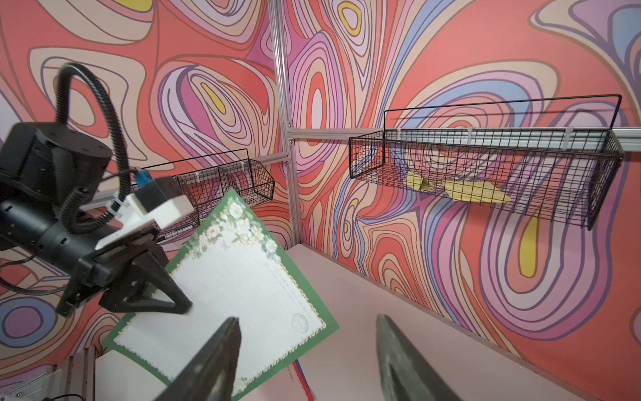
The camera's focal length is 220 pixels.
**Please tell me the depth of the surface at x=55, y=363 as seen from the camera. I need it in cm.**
Roughly 56.9cm.

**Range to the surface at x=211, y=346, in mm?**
Looks like 76mm.

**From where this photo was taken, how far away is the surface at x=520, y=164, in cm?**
Somewhere near 44.0cm.

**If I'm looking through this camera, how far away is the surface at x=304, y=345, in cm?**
About 25.2cm.

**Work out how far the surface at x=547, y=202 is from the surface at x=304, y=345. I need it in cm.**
Estimated: 52.0cm.

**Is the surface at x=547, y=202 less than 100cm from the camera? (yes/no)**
Yes.

